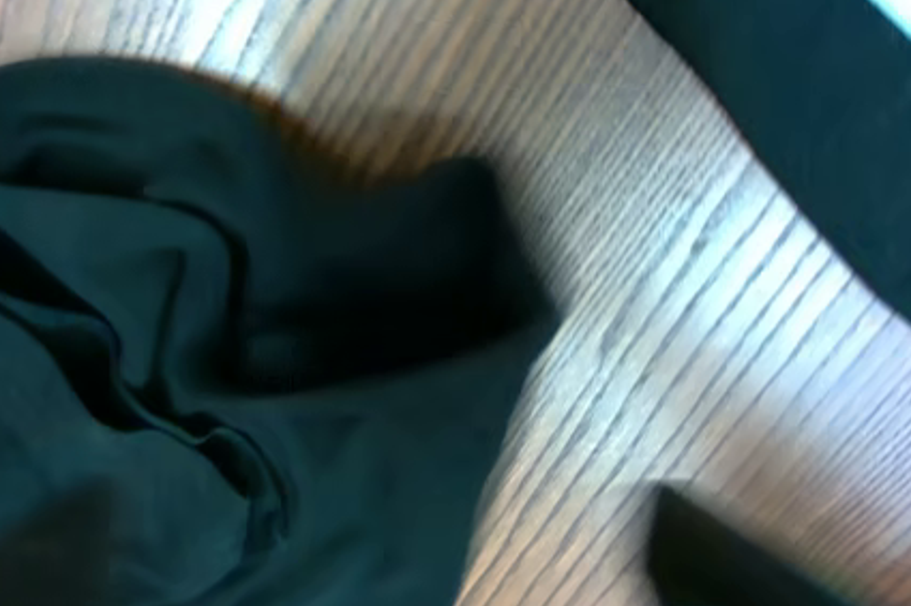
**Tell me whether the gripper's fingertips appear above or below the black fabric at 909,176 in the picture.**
below

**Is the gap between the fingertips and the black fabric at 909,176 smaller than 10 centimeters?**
no

